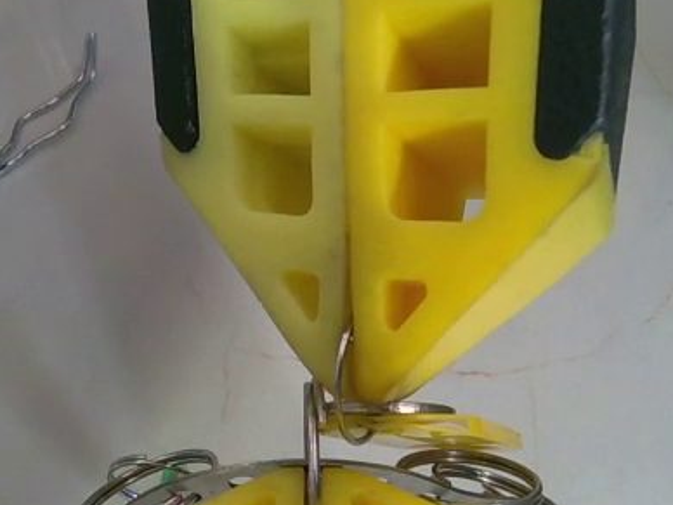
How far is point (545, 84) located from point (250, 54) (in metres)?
0.033

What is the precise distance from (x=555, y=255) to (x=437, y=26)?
0.085ft

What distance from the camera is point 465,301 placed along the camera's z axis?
70mm

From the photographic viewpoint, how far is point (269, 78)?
8.0 centimetres

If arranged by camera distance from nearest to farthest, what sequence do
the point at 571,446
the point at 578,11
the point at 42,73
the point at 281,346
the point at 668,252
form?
the point at 578,11 → the point at 571,446 → the point at 281,346 → the point at 668,252 → the point at 42,73

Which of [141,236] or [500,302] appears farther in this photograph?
[141,236]

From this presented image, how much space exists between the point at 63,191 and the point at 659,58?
38.6 centimetres

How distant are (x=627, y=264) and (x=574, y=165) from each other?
0.971ft

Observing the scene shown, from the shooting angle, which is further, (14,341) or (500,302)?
(14,341)

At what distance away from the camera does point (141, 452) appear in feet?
0.922

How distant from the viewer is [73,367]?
31.1 centimetres

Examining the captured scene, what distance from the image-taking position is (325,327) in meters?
0.077

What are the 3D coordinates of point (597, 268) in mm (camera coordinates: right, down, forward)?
(125, 8, 334)

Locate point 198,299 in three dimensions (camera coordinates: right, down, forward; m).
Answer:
(-0.068, 0.023, 0.335)

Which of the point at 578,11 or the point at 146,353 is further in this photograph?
the point at 146,353

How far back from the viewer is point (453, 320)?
0.234ft

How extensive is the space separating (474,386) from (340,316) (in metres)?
0.231

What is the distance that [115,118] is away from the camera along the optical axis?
0.442 meters

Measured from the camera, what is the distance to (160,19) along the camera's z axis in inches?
3.05

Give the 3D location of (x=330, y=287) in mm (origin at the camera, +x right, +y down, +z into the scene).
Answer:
(-1, 4, 76)

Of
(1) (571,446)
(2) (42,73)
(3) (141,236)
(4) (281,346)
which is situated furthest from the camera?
(2) (42,73)

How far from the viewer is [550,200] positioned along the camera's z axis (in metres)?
0.064
